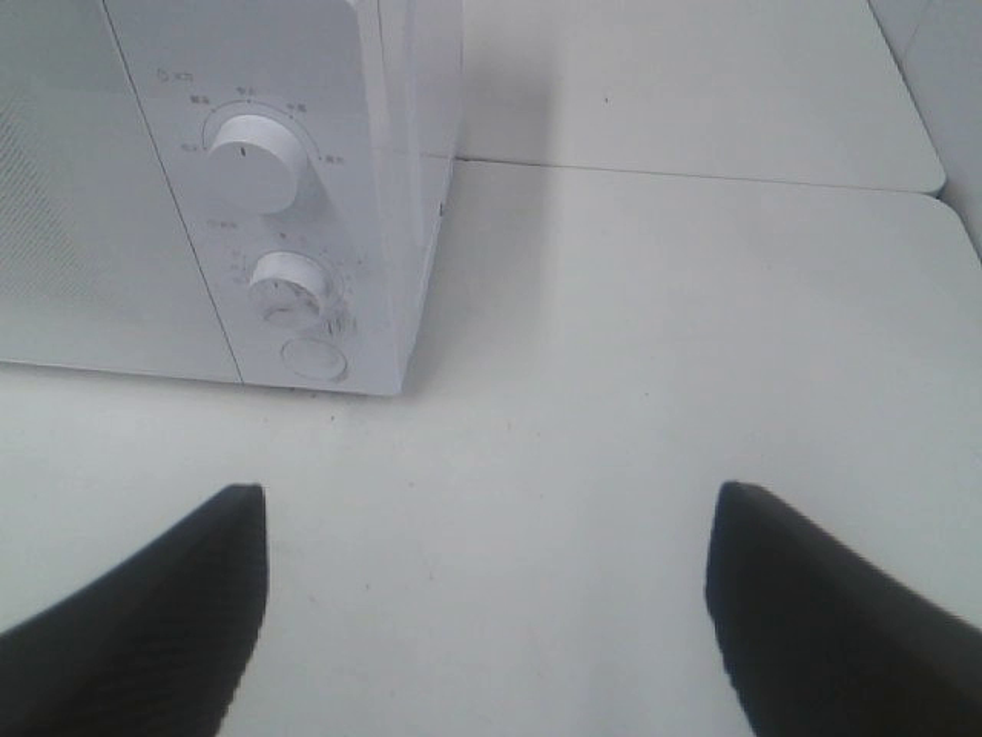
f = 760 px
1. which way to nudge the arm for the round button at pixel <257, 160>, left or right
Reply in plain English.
Aligning the TCP with the round button at pixel <257, 160> requires a shift to the left.
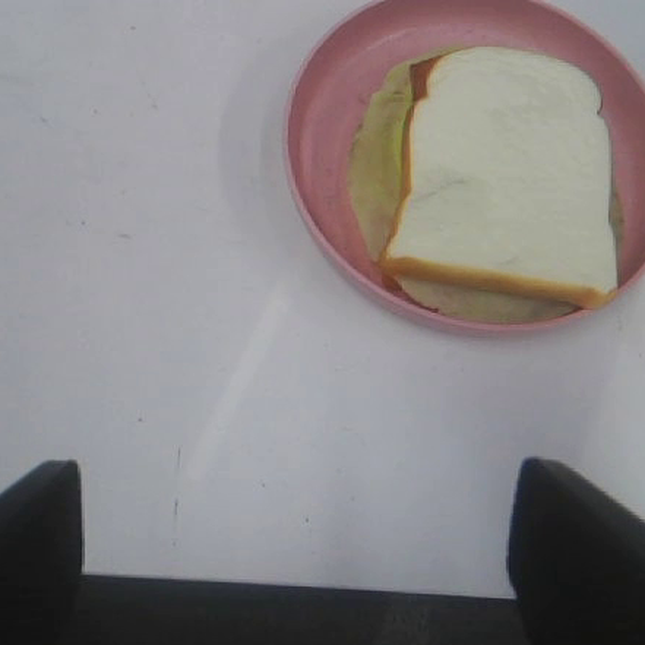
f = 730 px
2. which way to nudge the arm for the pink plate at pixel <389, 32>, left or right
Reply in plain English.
Aligning the TCP with the pink plate at pixel <389, 32> requires a shift to the right.
